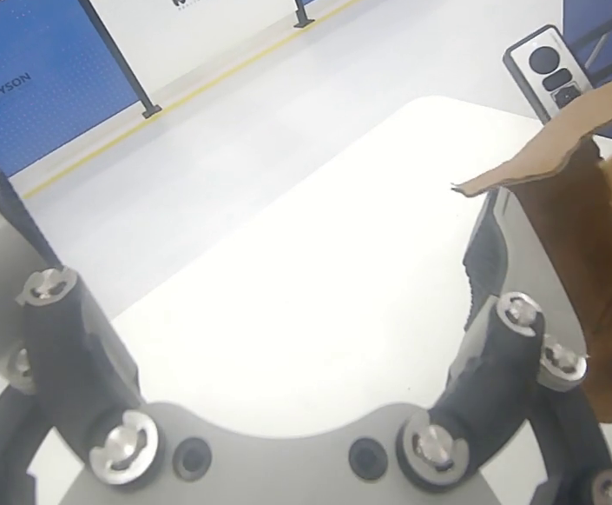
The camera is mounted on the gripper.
Operator: Which of the two, pixel (75, 208) or pixel (275, 323), is further from the camera? Use a full sentence.
Robot: In terms of distance to the camera, between pixel (75, 208) and pixel (275, 323) the larger belongs to pixel (75, 208).
Operator: Which of the two, pixel (218, 197) or pixel (436, 22), is further from the camera? Use a full sentence.
Robot: In terms of distance to the camera, between pixel (218, 197) and pixel (436, 22) the larger belongs to pixel (436, 22).
Operator: Which of the two, pixel (96, 267) or pixel (426, 43), is further from the camera? Use a full sentence.
Robot: In terms of distance to the camera, between pixel (96, 267) and pixel (426, 43) the larger belongs to pixel (426, 43).
Operator: Checking: how far is pixel (78, 246) from my camera right now in m? Use a full sentence.
Robot: Pixel (78, 246) appears at a camera distance of 2.14 m.
